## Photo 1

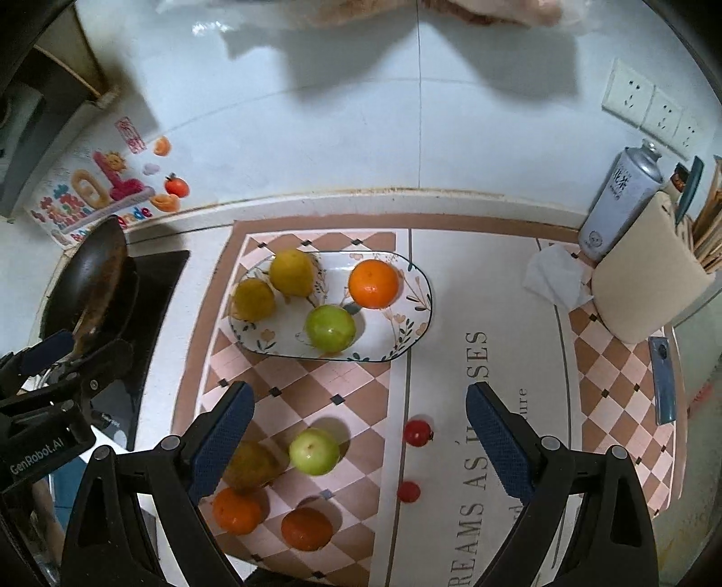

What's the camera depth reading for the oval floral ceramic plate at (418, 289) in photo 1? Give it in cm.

Around 36.2 centimetres

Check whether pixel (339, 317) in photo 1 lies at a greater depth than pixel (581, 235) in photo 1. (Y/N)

N

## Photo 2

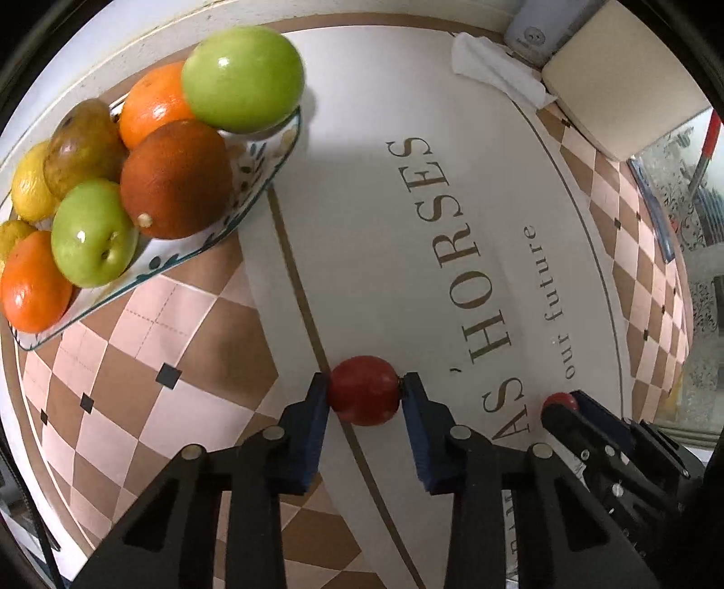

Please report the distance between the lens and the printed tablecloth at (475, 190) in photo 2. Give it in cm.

Around 15.6 centimetres

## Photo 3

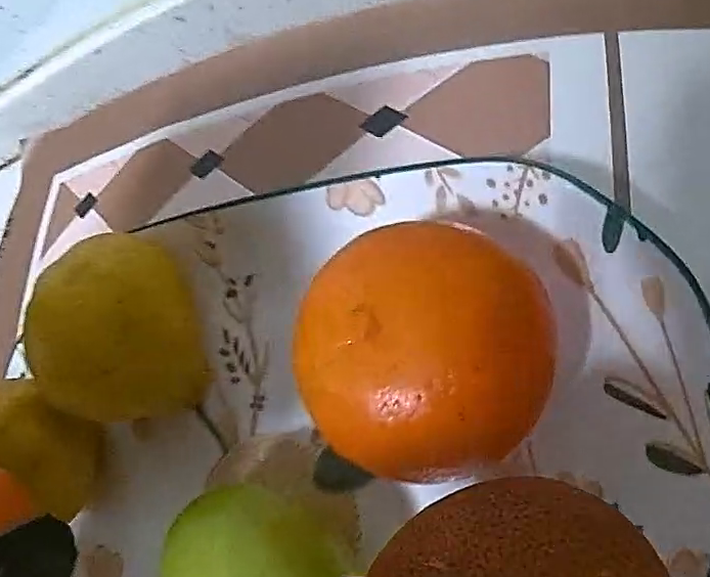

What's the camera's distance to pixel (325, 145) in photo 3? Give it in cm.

Around 24.2 centimetres

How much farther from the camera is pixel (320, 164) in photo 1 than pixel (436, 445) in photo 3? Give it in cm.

25.7 centimetres

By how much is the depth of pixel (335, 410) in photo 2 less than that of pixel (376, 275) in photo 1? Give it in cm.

22.0 centimetres

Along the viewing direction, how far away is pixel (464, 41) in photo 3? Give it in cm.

Around 23.1 centimetres

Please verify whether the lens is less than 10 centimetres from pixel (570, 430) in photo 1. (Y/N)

N

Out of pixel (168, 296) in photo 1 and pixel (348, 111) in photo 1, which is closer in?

Pixel (348, 111) in photo 1

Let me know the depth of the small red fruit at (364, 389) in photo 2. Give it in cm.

Around 10.7 centimetres

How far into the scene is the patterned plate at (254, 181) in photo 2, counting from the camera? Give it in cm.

Around 11.6 centimetres

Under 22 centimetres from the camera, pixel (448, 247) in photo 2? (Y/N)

Y

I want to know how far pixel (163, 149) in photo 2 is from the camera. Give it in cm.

Around 7.1 centimetres

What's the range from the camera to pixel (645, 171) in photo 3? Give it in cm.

Around 18.1 centimetres

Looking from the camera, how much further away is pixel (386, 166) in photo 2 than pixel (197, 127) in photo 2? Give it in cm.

Around 6.9 centimetres

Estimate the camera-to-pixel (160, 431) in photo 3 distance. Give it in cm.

Around 22.5 centimetres

